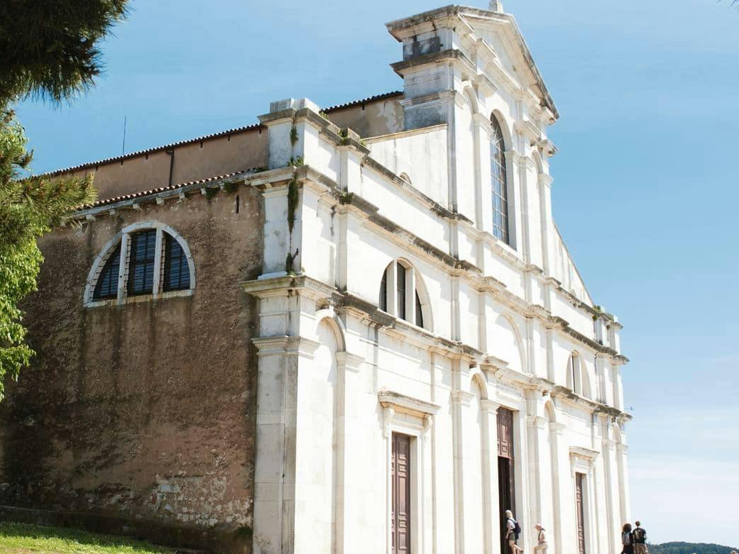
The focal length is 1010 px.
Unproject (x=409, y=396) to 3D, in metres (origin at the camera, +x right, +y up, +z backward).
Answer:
(0.78, -2.37, -20.52)

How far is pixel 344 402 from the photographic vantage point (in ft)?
59.9

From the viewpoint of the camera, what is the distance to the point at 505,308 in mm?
25712

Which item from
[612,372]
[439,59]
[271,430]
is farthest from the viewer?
[612,372]

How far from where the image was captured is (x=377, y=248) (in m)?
20.3

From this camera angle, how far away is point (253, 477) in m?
17.2

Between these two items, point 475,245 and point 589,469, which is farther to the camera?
point 589,469

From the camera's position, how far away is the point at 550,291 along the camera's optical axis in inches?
1129

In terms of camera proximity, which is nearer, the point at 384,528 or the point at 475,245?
the point at 384,528

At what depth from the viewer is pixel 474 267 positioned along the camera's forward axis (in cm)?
2374

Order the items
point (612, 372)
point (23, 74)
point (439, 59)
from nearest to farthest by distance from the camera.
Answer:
point (23, 74) → point (439, 59) → point (612, 372)

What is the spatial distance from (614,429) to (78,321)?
63.2 ft

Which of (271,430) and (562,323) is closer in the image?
(271,430)

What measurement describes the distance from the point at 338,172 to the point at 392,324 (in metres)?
3.19

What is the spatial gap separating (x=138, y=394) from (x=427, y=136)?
8774 mm

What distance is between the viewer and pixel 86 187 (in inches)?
412

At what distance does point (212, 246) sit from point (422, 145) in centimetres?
612

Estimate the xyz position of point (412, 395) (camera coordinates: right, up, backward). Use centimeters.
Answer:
(85, -239, -2078)

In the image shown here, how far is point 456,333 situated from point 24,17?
17447mm

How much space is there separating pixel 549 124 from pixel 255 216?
14.8 meters

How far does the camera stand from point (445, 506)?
21.5 m

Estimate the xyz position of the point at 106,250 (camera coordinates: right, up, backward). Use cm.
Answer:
(-540, 53, -2029)

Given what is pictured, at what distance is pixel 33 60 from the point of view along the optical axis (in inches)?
262
